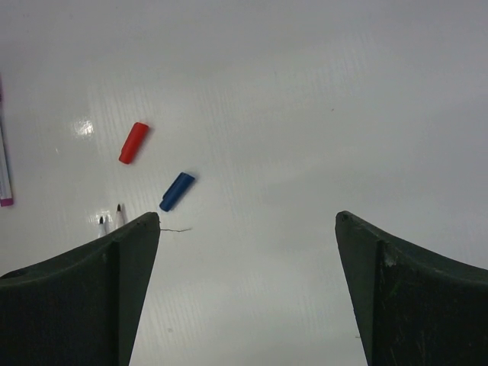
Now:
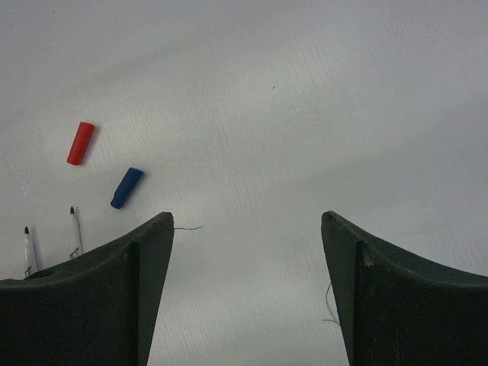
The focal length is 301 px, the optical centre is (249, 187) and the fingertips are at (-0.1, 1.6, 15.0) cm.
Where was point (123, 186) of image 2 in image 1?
[173, 190]
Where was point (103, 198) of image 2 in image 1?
[151, 199]
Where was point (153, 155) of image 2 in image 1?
[202, 160]
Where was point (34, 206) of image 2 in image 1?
[82, 200]
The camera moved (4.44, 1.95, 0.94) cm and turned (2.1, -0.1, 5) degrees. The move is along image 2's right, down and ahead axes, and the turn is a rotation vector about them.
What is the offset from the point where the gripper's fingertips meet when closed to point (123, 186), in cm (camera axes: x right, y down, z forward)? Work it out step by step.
Match in image 1: (173, 190)
Lens distortion: small
Without the rotation = (173, 190) rotated by (-2.1, 0.1, -5) degrees = (174, 208)
Parallax in x = 174 - 123 = 51 px
Pixels from centre = 174 - 249 = -75 px
Depth = (focal length × move right - pixels from centre × move ahead) / parallax = (301 × 4.44 - (-75) × 0.94) / 51 = (1336.44 - (-70.5)) / 51 = 1406.94 / 51 = 27.6 cm
Right of the camera = (x - centre x) × depth / focal length = (123 - 249) × 27.6 / 301 = -11.6 cm
Down from the camera = (y - centre y) × depth / focal length = (186 - 187) × 27.6 / 301 = -0.1 cm
Offset = (right, down, depth) - fingertips = (-11.6, -0.1, 27.6) - (-0.1, 1.6, 15.0) = (-11.5, -1.7, 12.6) cm
Between the fingers? no
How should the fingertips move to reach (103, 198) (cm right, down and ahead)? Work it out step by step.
Match in image 1: (151, 199)
Lens distortion: small
Without the rotation = (151, 199) rotated by (-2.1, 0.1, -5) degrees = (153, 219)
Parallax in x = 153 - 103 = 50 px
Pixels from centre = 153 - 249 = -96 px
Depth = (focal length × move right - pixels from centre × move ahead) / parallax = (301 × 4.44 - (-96) × 0.94) / 50 = (1336.44 - (-90.24)) / 50 = 1426.68 / 50 = 28.5 cm
Right of the camera = (x - centre x) × depth / focal length = (103 - 249) × 28.5 / 301 = -13.8 cm
Down from the camera = (y - centre y) × depth / focal length = (198 - 187) × 28.5 / 301 = 1.0 cm
Offset = (right, down, depth) - fingertips = (-13.8, 1.0, 28.5) - (-0.1, 1.6, 15.0) = (-13.7, -0.6, 13.5) cm
Between the fingers? no
